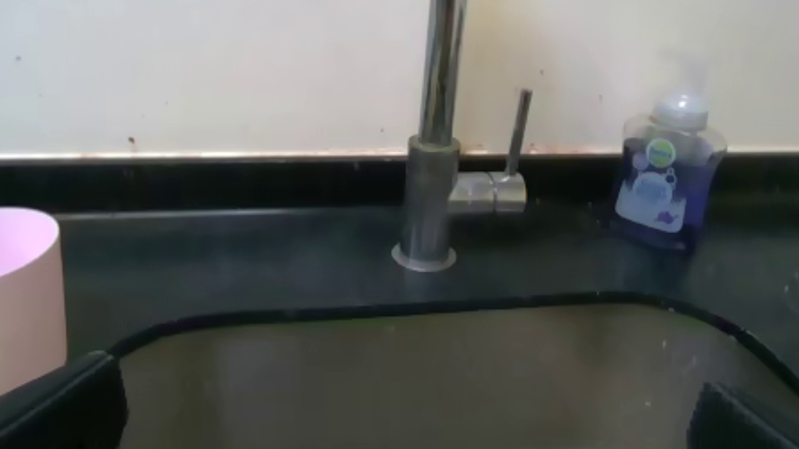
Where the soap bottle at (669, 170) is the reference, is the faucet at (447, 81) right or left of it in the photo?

left

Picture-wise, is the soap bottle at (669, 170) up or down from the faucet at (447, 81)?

down

